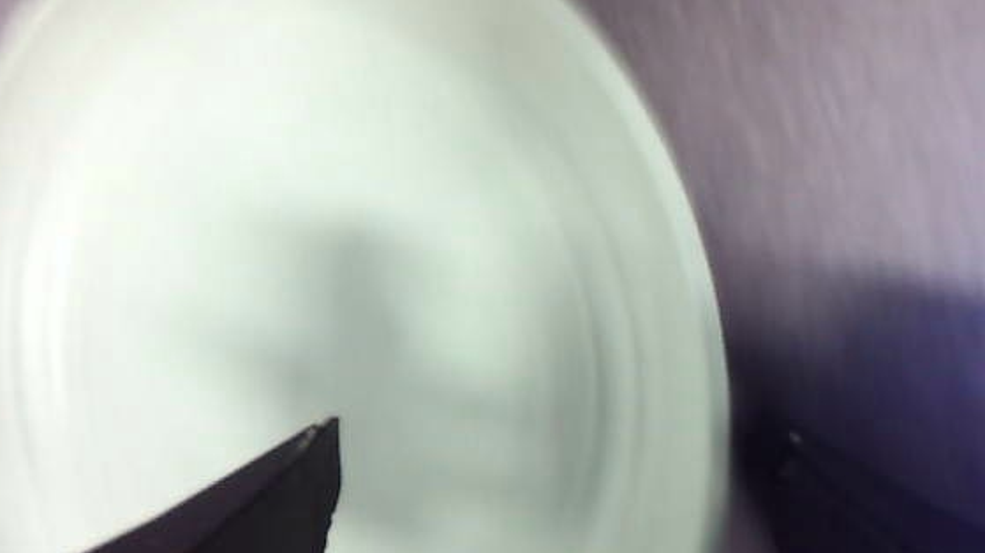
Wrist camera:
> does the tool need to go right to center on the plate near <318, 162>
no
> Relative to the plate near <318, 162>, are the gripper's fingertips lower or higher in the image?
In the image, the gripper's fingertips appear lower than the plate near <318, 162>.
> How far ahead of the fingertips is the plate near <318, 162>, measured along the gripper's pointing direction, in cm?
5.2 centimetres along the approach axis.
